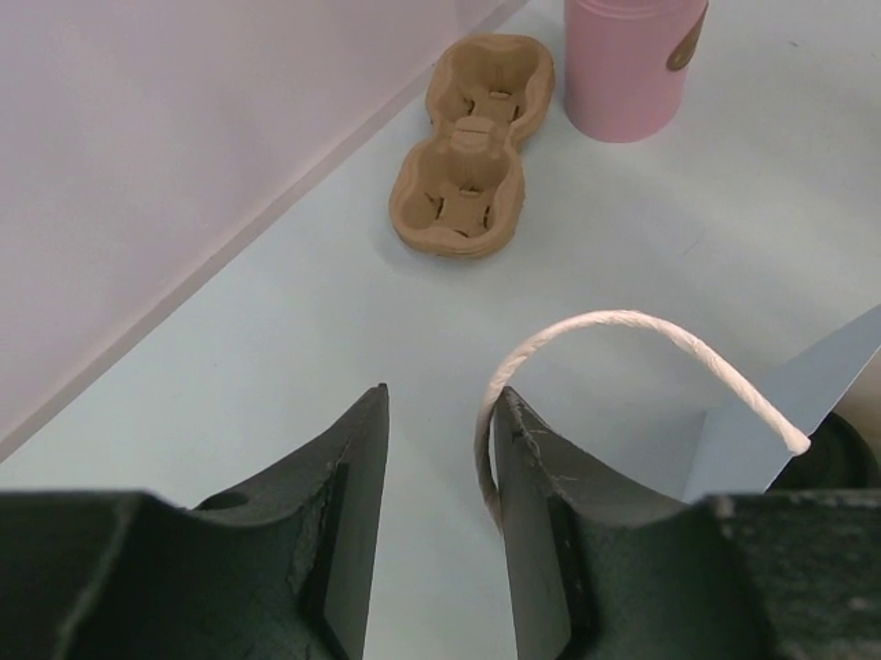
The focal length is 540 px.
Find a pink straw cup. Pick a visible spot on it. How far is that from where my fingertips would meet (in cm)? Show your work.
Where the fingertips would meet: at (438, 398), depth ≈ 14.9 cm
Pink straw cup: at (628, 47), depth ≈ 39.4 cm
Ahead = object depth − fingertip depth = 39.4 − 14.9 = 24.5 cm
Right of the fingertips ≈ 13.7 cm
Down from the fingertips ≈ -23.0 cm
Distance = √(ahead² + right² + down²) = √(24.5² + 13.7² + (-23.0)²) = 36.3 cm
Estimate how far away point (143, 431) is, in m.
0.51
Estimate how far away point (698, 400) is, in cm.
41.1
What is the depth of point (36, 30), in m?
0.34
